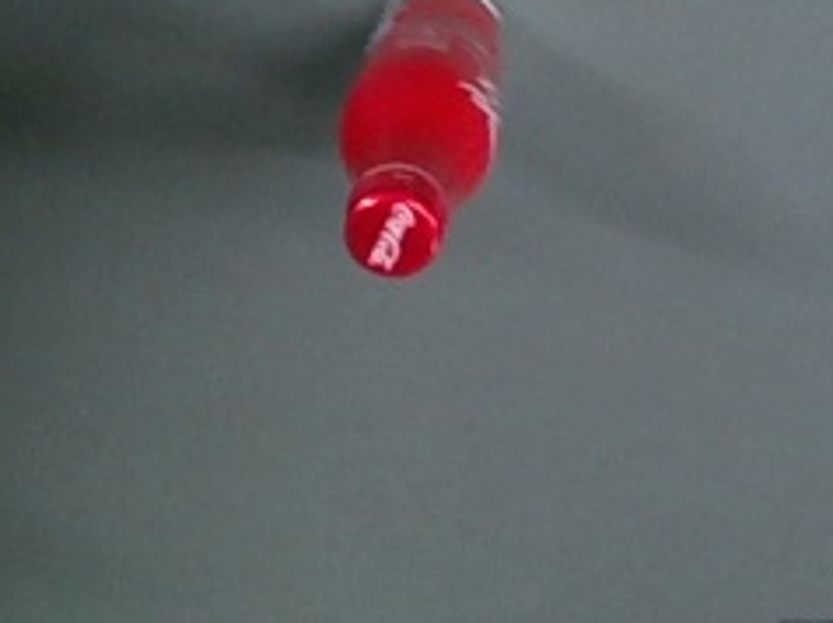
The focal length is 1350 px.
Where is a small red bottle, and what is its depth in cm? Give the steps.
Position in the image: (421, 99)
Edge pixels: (341, 131), (495, 131)
Span in the image = 495 - 341 = 154 px
Physical span ~ 4.9 cm
Distance from the camera = focal length * physical span / span in the image = 1350 * 4.9 / 154 = 43.0 cm
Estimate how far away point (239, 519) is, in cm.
64.8
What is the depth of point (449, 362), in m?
0.609
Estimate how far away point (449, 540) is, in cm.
64.6
